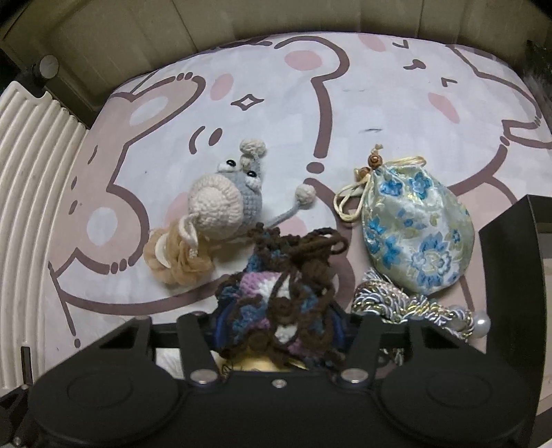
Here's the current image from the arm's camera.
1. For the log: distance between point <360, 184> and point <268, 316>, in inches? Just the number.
5
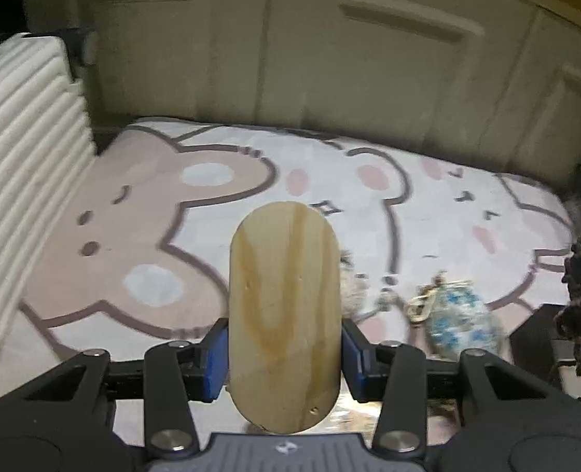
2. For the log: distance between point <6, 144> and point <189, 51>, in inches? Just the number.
11
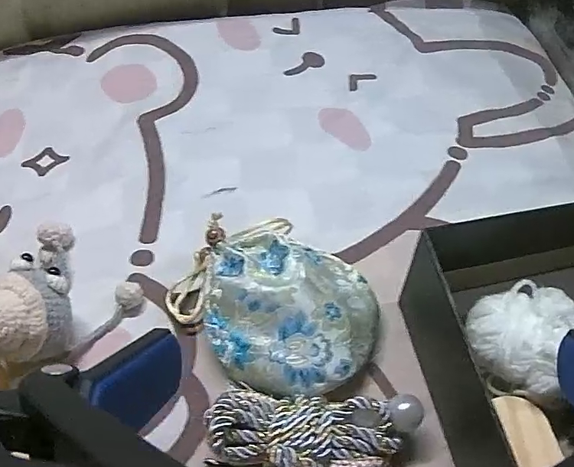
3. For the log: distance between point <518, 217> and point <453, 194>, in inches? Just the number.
4
